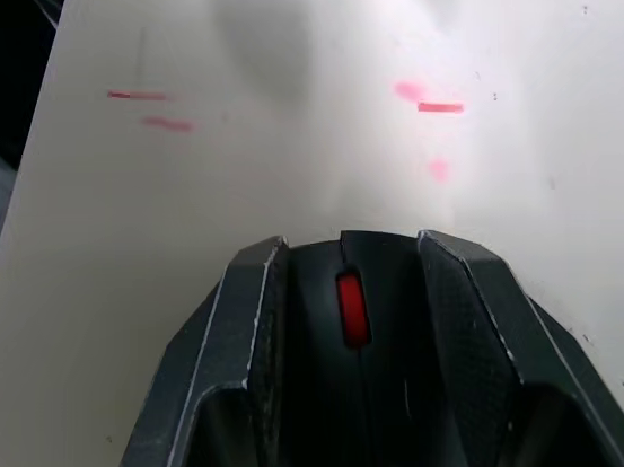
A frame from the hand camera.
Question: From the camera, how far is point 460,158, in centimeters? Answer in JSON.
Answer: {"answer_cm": 12.2}

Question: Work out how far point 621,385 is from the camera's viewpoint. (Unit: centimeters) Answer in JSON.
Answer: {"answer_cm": 10.4}

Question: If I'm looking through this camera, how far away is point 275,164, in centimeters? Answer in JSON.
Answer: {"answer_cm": 12.1}

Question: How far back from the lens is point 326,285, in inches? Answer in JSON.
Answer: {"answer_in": 3.6}

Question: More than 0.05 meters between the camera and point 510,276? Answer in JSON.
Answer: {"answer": true}

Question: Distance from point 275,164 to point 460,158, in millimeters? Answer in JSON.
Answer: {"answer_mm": 51}

